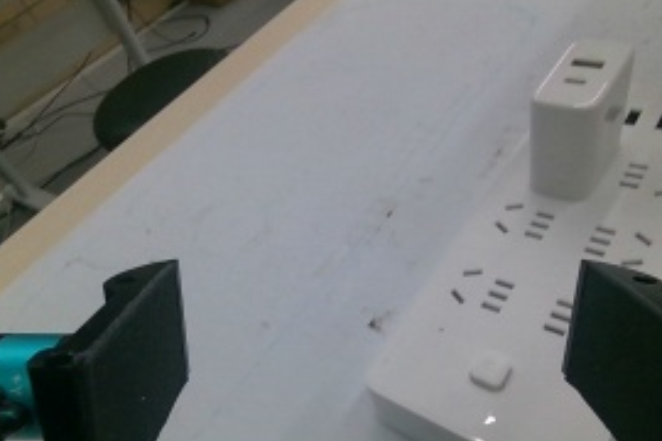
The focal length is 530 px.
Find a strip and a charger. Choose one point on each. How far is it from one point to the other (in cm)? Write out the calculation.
Strip: pixel (555, 312), depth ≈ 20.3 cm
Charger: pixel (582, 113), depth ≈ 20.3 cm
Gap in the image plane ≈ 7.7 cm
Depth gap = 20.3 − 20.3 = 0.0 cm
Total distance = √(gap in the image plane² + depth gap²) = √(7.7² + 0.0²) = 7.7 cm
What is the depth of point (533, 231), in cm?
23.0
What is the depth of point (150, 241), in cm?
34.6
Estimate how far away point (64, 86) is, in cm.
217.3
